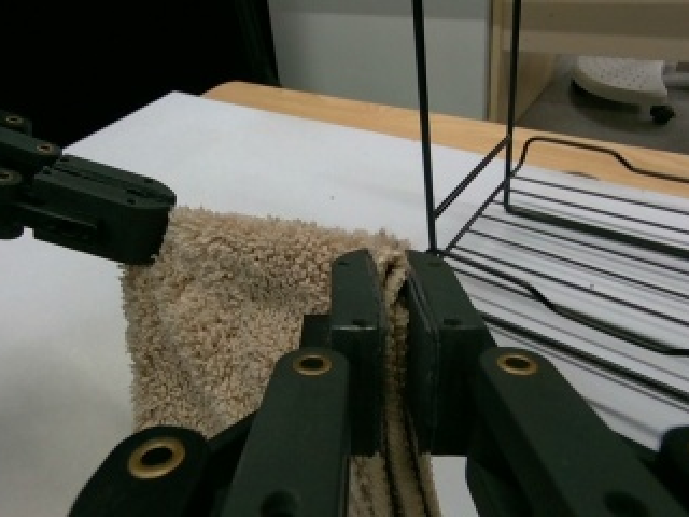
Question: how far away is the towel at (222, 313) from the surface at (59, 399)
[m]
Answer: 0.211 metres

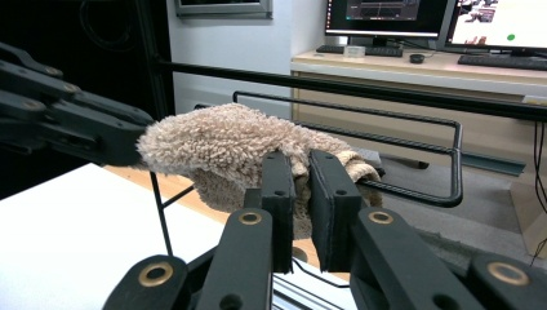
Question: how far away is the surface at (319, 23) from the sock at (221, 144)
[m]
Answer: 1.659 metres

